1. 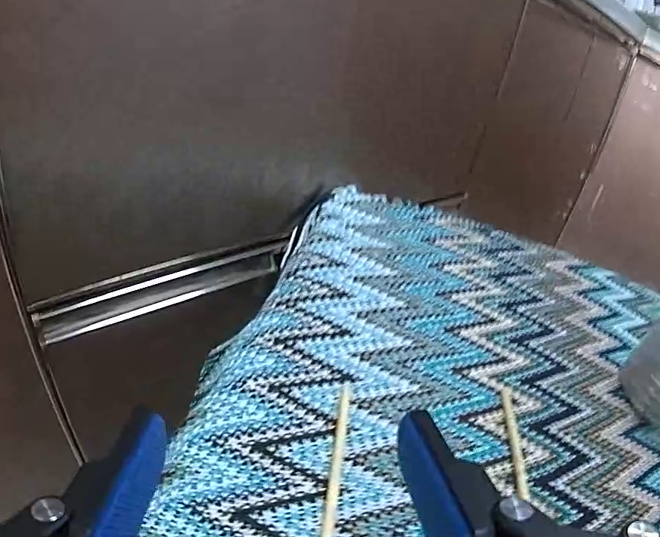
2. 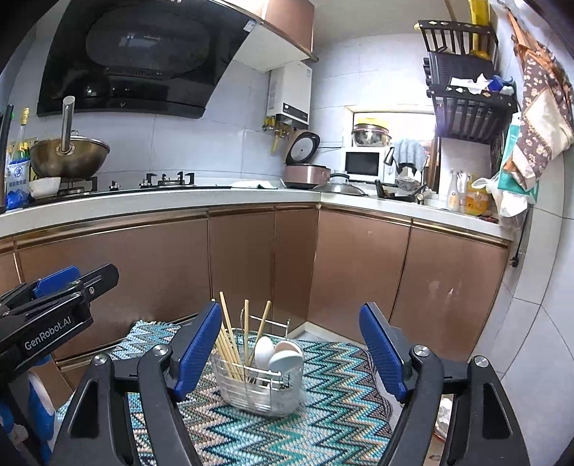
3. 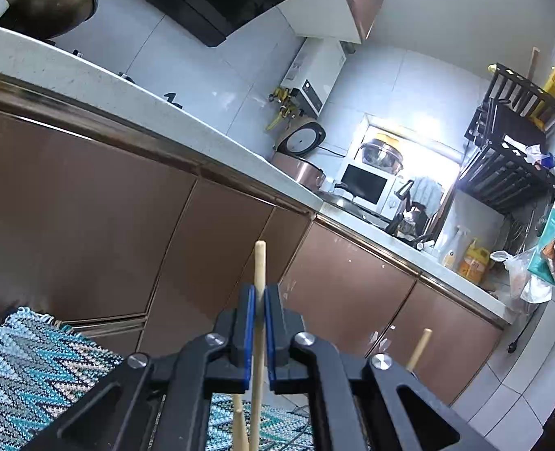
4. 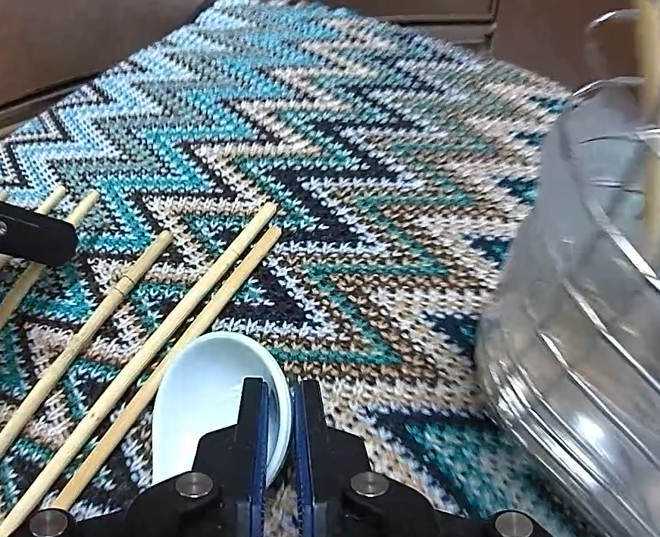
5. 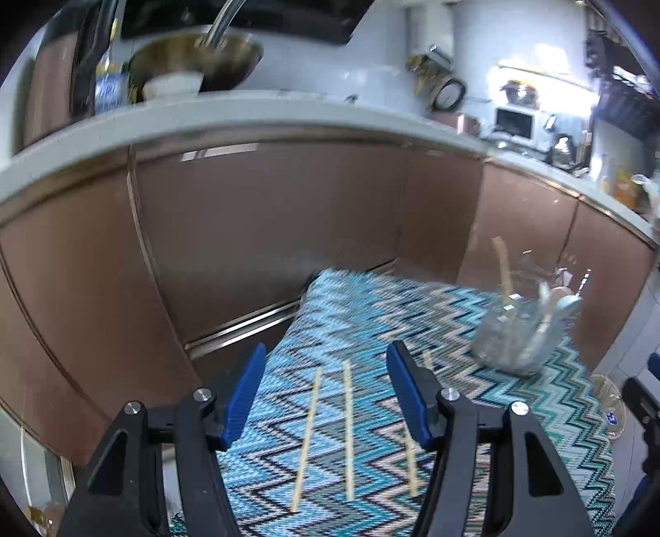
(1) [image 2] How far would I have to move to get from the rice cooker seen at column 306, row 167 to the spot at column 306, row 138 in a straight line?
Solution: 24.9 cm
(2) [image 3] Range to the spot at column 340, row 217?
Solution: 89.4 cm
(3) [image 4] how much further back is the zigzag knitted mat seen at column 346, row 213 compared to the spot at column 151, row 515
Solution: 13.1 cm
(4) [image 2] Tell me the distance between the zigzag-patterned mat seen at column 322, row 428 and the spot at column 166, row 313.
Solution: 51.4 cm
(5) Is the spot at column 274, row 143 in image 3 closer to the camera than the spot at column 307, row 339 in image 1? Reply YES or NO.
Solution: NO
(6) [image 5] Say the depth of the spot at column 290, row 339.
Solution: 37.4 cm
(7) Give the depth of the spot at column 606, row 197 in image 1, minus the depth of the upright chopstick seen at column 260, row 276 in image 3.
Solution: 86.8 cm
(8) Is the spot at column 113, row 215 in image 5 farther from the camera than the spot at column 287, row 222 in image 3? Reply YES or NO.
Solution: NO
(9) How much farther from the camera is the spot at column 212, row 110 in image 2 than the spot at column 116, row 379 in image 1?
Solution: 71.6 cm
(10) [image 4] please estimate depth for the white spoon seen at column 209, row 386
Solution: 13.0 cm
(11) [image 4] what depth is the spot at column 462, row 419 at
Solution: 14.5 cm
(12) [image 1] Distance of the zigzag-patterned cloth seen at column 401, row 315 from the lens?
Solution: 33.9 cm
